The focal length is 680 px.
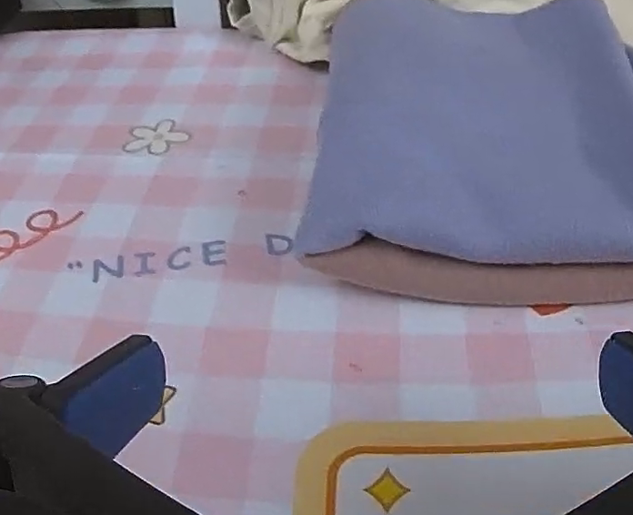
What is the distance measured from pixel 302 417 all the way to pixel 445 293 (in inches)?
3.16

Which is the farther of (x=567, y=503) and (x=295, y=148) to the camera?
(x=295, y=148)

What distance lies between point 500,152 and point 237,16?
0.845 ft

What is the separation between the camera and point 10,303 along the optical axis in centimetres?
28.9

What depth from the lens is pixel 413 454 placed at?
230mm

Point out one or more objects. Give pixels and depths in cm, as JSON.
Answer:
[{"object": "folded pink garment", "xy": [529, 281], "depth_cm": 27.4}, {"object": "pink checked cartoon mat", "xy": [19, 185], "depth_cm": 35.7}, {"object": "folded lavender fleece garment", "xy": [508, 138], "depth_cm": 30.3}]

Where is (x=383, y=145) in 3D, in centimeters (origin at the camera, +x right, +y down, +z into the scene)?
(2.8, -4.7, 28.4)

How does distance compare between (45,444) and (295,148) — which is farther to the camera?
(295,148)

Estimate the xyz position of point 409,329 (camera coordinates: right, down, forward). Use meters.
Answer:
(0.037, 0.030, 0.274)

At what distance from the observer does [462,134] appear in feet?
0.990

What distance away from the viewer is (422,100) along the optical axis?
31.7 centimetres

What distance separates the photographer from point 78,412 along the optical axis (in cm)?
10.9

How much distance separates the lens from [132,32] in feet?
1.673

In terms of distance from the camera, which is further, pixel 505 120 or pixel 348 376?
pixel 505 120

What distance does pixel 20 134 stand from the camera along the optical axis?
399 mm

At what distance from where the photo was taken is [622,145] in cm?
28.3

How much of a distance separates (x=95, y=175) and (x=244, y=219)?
3.82 inches

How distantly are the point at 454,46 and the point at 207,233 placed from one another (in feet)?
0.567
